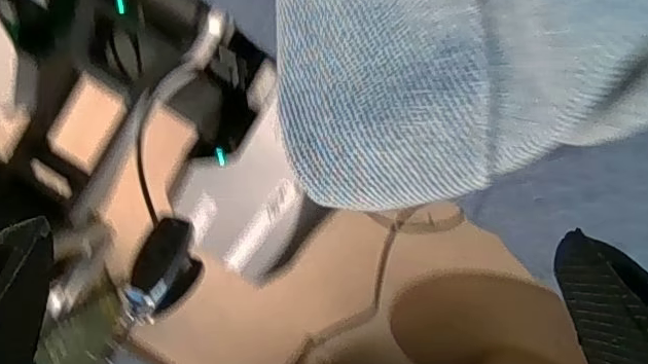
Q: Say whether the spot at pixel (x=532, y=93) sits closer to the lens than the spot at pixel (x=66, y=85) does. True or false?
A: True
Q: Depth to the leg hem seen at (x=417, y=59), please.
A: Depth: 130 millimetres.
Q: Say the depth of the spot at pixel (x=536, y=93).
A: Approximately 120 millimetres.
Q: Measure the straight-line distance from the leg hem seen at (x=417, y=59) to the spot at pixel (x=619, y=286).
A: Close to 56 millimetres.
Q: How far apart are the spot at pixel (x=335, y=37) and the spot at pixel (x=477, y=113) in real space, point to point?
A: 32 millimetres or so.
Q: The spot at pixel (x=532, y=93) and the spot at pixel (x=586, y=186): distance?
A: The distance is about 83 millimetres.
Q: Could you check if the spot at pixel (x=477, y=113) is closer to the camera than 290 millimetres? True or false?
A: True
